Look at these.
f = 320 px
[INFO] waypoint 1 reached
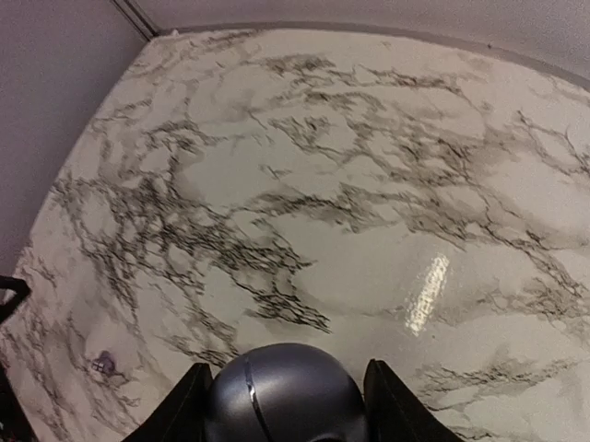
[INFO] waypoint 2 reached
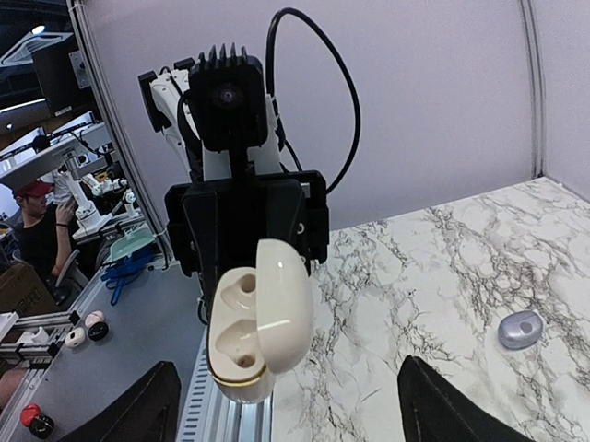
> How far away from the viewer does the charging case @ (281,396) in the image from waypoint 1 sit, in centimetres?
about 7 cm
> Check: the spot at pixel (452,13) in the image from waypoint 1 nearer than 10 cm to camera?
no
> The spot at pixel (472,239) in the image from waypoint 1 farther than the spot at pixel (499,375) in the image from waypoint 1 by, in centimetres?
about 4 cm
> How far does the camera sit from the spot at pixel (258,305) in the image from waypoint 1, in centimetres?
about 26 cm
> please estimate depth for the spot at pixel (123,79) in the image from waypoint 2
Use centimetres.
about 61 cm
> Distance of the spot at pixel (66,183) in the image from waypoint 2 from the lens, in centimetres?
about 111 cm
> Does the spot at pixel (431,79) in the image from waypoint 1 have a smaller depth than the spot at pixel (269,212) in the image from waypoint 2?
no
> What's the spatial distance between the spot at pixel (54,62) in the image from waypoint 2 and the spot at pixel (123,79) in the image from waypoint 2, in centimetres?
about 29 cm
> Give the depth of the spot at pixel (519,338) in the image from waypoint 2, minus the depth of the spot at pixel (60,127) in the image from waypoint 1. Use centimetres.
-21 cm
